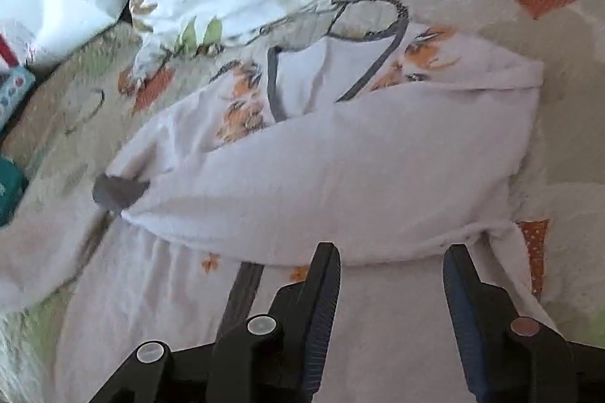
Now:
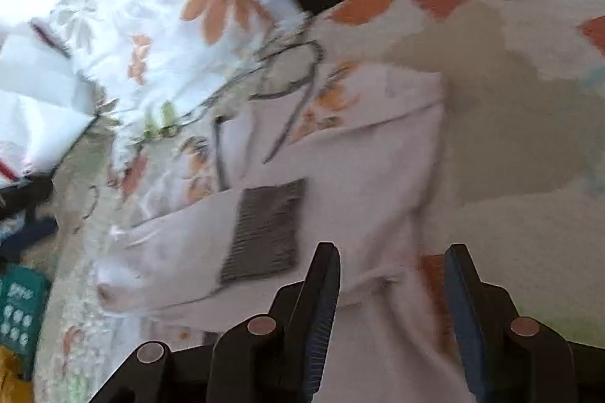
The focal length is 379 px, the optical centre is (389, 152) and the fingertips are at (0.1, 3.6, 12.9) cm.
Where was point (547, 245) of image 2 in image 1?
out of view
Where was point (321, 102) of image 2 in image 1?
[411, 57]
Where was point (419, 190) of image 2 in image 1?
[516, 160]
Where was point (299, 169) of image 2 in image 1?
[381, 115]
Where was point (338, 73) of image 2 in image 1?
[431, 34]
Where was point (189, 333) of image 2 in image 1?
[216, 261]
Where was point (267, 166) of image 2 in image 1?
[342, 105]
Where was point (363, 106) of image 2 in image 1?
[460, 71]
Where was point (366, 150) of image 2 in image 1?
[463, 112]
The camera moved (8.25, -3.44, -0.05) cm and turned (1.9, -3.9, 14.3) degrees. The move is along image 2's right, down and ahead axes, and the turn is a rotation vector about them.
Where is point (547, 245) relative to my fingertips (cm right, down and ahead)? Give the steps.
In image 1: out of view, so can't triangulate
Depth ≈ 18.9 cm
Right of the camera ≈ 8.6 cm
Down from the camera ≈ 5.1 cm
From the fingertips = (right, down, depth) - fingertips = (8.6, 5.1, 18.9) - (0.1, 3.6, 12.9) = (8.5, 1.5, 6.0) cm
Would the fingertips close on that exact spot? no
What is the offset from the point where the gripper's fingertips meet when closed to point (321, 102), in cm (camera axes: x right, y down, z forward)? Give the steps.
In image 1: (411, 57)
Lens distortion: small
Without the rotation = (411, 57) rotated by (-1.9, 3.9, -14.3) degrees = (414, 64)
Disparity in x = 414 - 321 = 93 px
Pixels from centre = 414 - 389 = 25 px
Depth = (focal length * move right - pixels from centre * move ahead) / disparity = (379 * 8.25 - 25 * (-0.05)) / 93 = (3126.75 - (-1.25)) / 93 = 3128 / 93 = 33.6 cm
Right of the camera ≈ -6.2 cm
Down from the camera ≈ -4.5 cm
From the fingertips = (right, down, depth) - fingertips = (-6.2, -4.5, 33.6) - (0.1, 3.6, 12.9) = (-6.3, -8.1, 20.7) cm
Would the fingertips close on that exact spot? no
